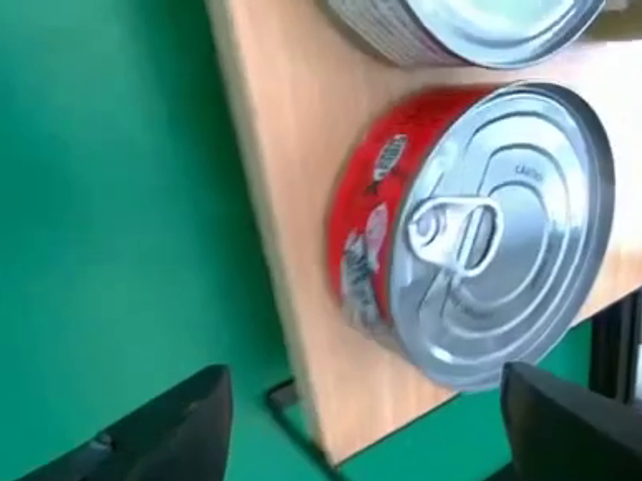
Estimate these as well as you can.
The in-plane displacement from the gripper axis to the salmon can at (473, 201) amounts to 3.0 cm right and 3.0 cm up.
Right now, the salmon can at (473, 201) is 6.0 cm from the gripper tips.
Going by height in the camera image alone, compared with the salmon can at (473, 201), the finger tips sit lower.
